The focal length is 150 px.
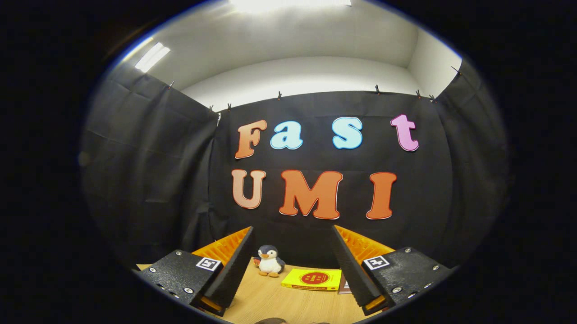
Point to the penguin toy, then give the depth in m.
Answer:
(269, 261), 0.596 m

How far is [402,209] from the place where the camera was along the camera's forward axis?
0.64 m

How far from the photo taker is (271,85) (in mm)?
1510

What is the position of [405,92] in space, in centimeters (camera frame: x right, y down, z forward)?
(131.9, -102.0, 112.7)

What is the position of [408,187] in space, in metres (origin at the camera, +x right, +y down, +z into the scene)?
(0.664, 0.133, 0.657)

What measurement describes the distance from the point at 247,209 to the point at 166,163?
2.449 ft

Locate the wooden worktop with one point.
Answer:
[275,303]

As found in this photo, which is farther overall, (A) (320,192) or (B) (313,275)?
(A) (320,192)

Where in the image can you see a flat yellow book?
[312, 279]

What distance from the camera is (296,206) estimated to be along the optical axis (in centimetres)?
85.3

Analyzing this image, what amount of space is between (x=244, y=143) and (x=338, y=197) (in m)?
0.83

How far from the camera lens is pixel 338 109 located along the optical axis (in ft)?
3.05

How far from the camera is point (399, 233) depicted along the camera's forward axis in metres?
0.60

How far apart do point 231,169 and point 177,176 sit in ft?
1.53

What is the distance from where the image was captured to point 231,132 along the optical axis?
1.22 meters

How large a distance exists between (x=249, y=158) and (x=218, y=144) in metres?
0.42

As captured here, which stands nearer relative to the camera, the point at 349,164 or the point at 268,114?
the point at 349,164

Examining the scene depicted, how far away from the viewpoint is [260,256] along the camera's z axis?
60.6 centimetres

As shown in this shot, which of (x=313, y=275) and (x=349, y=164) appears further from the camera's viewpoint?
(x=349, y=164)

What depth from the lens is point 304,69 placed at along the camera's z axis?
5.044 ft
